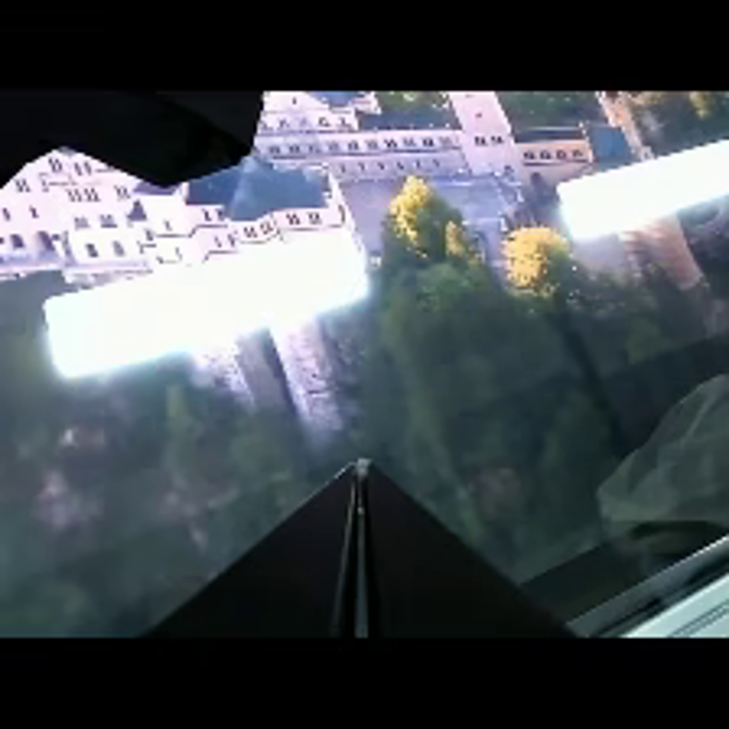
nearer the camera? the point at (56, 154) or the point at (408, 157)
the point at (56, 154)
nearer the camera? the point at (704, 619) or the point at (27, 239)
the point at (27, 239)
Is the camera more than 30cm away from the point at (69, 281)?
yes
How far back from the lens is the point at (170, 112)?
48.6cm
